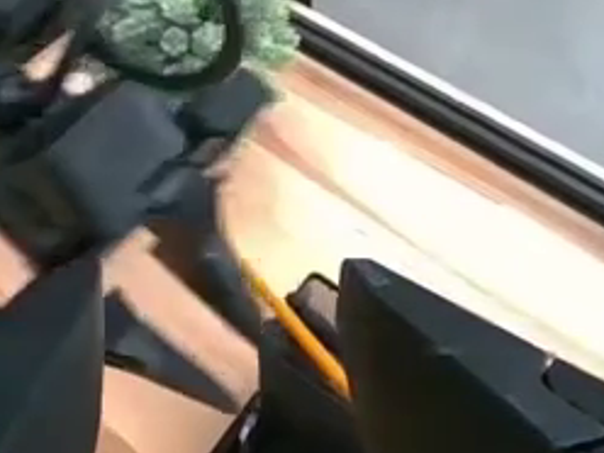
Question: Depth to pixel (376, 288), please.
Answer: Approx. 9.8 centimetres

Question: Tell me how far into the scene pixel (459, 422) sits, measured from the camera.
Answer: Approx. 7.9 centimetres

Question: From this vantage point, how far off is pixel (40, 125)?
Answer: Approx. 28.5 centimetres

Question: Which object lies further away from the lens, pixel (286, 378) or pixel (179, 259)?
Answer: Pixel (286, 378)

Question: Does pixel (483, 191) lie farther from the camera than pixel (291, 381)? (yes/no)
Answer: Yes

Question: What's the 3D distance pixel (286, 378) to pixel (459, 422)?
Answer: Approx. 35.1 centimetres

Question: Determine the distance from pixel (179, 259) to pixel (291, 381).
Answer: Approx. 12.8 centimetres

